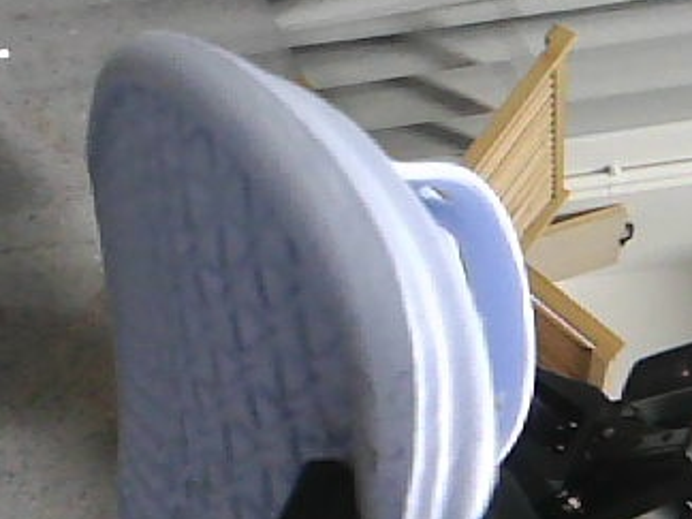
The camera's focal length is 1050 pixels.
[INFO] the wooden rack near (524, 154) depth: 1.074 metres
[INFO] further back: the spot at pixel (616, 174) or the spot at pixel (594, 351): the spot at pixel (616, 174)
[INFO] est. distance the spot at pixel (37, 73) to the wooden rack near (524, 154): 0.692 metres
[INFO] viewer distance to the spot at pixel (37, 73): 0.459 metres
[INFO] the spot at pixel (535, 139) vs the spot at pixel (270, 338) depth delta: 0.951 metres
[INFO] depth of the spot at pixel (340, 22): 1.022 metres
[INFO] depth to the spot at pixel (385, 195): 0.113 metres
